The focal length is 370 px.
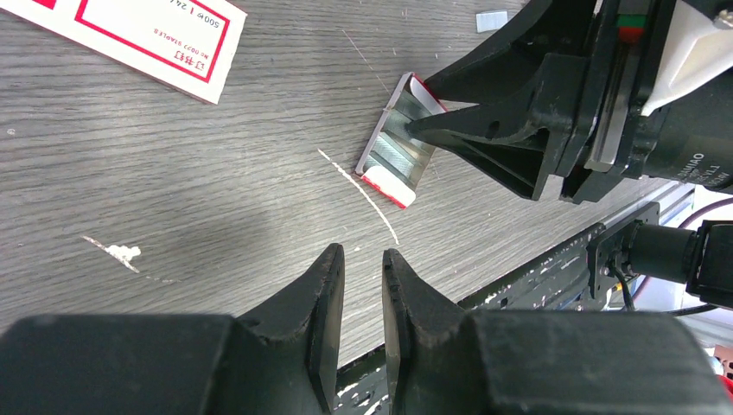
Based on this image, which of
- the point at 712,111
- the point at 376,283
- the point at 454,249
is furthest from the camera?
the point at 454,249

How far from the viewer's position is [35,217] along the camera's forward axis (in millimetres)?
127

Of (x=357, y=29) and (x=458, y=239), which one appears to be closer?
(x=357, y=29)

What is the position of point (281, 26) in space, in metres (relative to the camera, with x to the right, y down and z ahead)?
(-0.038, -0.083, 0.169)

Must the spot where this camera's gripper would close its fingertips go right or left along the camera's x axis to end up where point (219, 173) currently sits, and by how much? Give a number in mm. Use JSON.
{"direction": "left", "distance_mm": 61}

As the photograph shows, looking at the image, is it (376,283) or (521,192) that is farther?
(376,283)

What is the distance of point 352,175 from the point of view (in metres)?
0.204

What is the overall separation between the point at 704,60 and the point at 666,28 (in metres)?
0.015

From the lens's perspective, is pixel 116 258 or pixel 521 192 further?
pixel 521 192

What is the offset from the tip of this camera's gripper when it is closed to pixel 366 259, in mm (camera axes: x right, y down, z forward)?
(3, 11, 70)

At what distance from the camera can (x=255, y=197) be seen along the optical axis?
0.173m

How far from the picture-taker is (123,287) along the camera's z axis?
14.6cm

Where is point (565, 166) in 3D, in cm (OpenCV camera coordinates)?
(7.6, -1.6, 14.0)

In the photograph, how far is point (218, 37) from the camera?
0.142m

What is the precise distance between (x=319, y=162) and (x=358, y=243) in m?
0.053

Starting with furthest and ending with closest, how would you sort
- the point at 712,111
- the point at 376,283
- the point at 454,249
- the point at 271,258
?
the point at 454,249 > the point at 376,283 > the point at 271,258 > the point at 712,111

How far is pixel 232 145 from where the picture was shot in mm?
164

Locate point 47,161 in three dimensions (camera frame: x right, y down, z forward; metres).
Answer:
(-0.109, -0.017, 0.127)

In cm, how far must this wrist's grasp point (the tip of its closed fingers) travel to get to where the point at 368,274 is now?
7.6

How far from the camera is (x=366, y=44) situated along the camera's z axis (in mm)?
198

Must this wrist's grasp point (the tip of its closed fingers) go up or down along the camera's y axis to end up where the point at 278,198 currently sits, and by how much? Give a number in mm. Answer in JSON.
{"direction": "up", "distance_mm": 23}

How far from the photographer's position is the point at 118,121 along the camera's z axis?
0.451 feet

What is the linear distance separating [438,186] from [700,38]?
14.8 cm

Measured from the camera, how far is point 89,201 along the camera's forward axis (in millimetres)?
135

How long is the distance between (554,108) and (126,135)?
154mm

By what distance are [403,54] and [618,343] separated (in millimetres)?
208

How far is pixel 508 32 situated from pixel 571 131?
67mm
